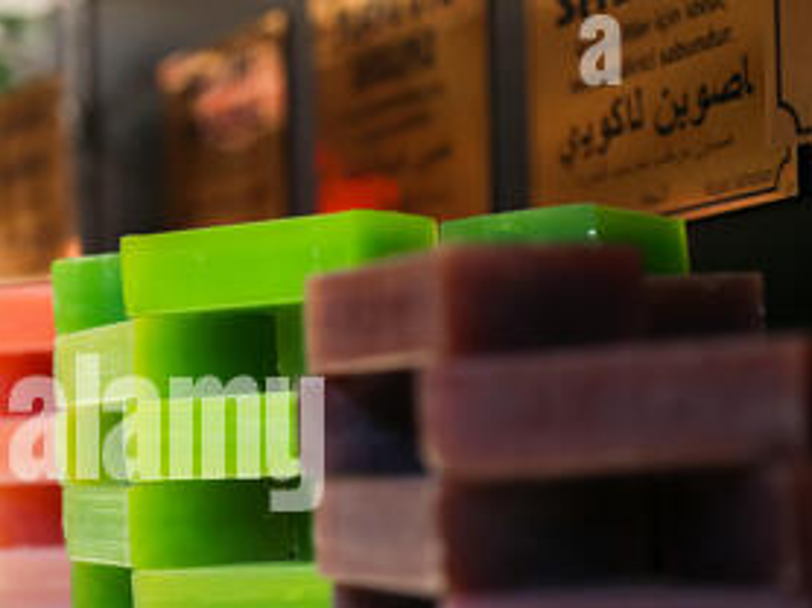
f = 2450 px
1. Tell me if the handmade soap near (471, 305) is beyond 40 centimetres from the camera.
yep
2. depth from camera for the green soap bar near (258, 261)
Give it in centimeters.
70.7
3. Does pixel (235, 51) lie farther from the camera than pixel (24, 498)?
yep
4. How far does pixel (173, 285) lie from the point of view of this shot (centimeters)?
71.8
